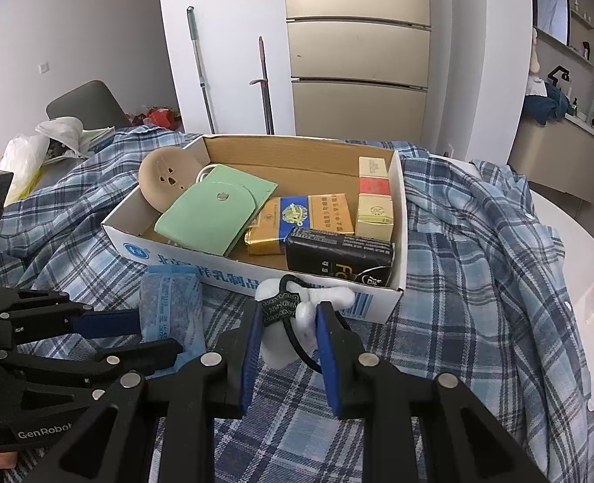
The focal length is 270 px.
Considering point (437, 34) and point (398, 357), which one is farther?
point (437, 34)

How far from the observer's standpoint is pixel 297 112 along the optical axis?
3.253 ft

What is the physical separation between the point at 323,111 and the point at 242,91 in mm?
757

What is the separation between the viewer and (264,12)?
3.475 ft

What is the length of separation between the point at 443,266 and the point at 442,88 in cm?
147.8

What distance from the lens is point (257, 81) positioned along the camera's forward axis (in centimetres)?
104.5

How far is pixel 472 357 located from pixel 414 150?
302 millimetres

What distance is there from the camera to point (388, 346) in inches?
6.10

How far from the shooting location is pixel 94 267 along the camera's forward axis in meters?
0.210

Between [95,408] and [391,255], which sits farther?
[391,255]

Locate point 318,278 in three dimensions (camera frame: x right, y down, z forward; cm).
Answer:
(1.2, 2.1, 14.9)

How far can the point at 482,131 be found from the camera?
2.933 feet

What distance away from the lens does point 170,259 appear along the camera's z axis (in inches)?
7.16

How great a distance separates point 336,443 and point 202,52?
1817 millimetres

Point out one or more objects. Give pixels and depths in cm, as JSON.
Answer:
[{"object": "beige cabinet", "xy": [355, 57], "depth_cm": 78.4}, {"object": "white plush", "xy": [308, 302], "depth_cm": 12.4}]

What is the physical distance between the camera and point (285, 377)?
0.474ft

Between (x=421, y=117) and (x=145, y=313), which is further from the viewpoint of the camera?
(x=421, y=117)

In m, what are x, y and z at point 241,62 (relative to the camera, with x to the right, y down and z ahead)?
(-0.315, -1.053, 1.297)
